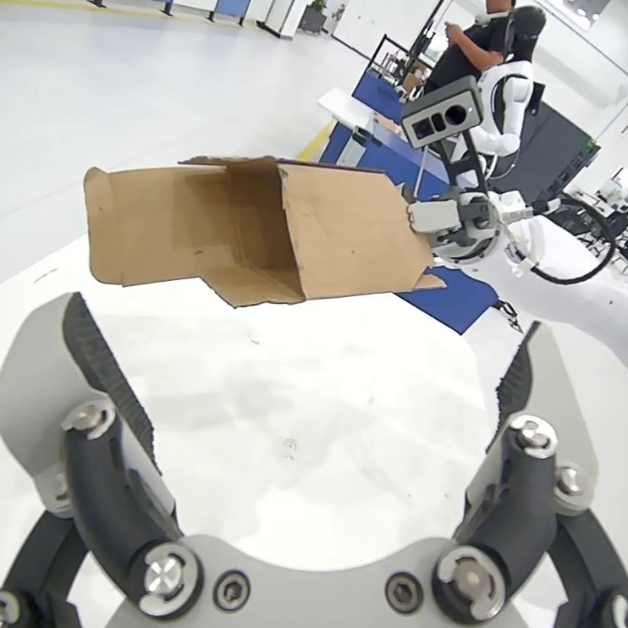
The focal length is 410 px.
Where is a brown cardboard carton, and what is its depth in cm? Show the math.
Position in the image: (265, 229)
Opposite edges: (89, 241), (407, 218)
Size in the image = √((407 − 89)² + (241 − 218)²) = 319 px
Actual size ≈ 19.3 cm
Depth = focal length × actual size / size in the image = 410 × 19.3 / 319 = 24.8 cm
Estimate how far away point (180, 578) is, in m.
0.058
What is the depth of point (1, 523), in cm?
24.6
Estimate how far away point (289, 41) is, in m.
6.194
